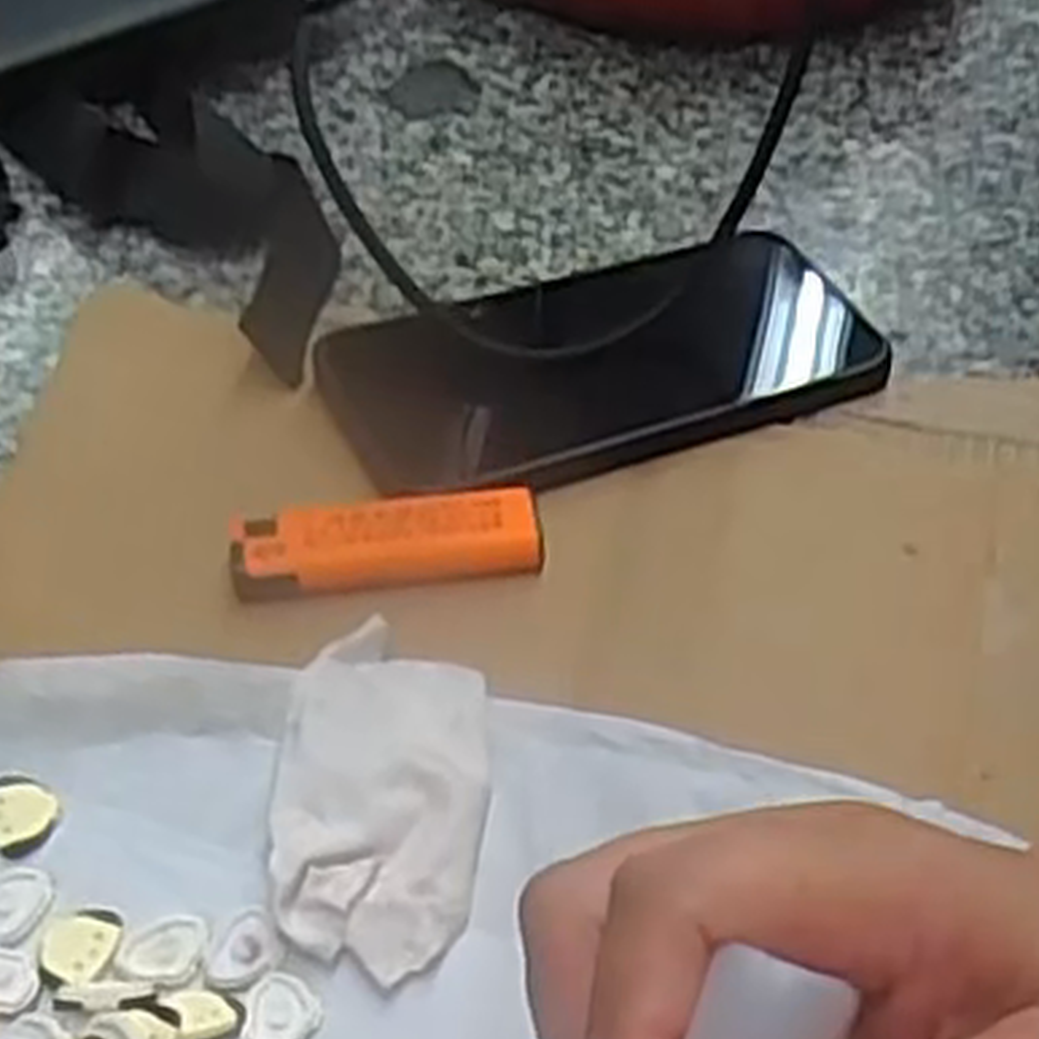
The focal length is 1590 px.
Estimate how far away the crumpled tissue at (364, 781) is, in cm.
36.5
